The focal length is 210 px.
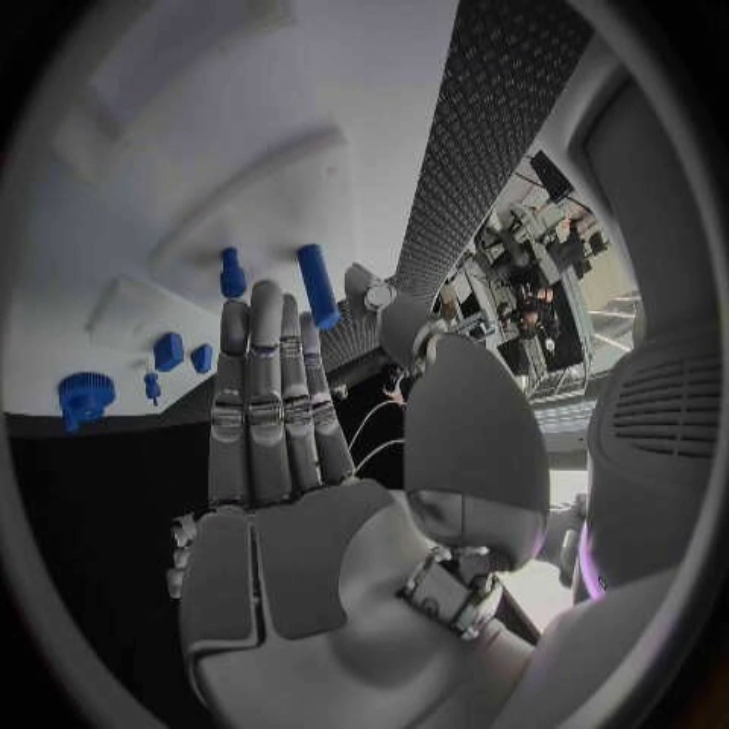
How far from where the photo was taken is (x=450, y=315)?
4.565 feet

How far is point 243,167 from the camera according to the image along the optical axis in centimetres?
6.0

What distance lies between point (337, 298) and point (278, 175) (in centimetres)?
14.8

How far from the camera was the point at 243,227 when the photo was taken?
3.22 inches

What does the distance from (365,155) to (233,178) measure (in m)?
0.063

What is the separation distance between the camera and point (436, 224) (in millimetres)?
171

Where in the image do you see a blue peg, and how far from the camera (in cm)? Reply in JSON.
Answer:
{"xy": [318, 286], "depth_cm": 11.1}

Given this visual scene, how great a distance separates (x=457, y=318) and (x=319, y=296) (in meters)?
1.529

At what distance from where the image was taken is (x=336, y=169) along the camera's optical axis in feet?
0.267

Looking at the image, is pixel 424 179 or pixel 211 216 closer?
pixel 211 216

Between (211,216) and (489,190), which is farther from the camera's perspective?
(489,190)

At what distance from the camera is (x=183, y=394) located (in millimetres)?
212

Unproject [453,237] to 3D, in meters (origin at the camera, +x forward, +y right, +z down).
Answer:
(0.207, 0.108, -0.117)

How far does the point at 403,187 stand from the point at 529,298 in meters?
2.707

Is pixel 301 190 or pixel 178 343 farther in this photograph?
pixel 178 343

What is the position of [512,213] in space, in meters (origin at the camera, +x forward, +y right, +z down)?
(1.802, 1.829, -1.436)

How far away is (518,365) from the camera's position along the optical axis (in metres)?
2.319

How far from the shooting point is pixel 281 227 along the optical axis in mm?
95
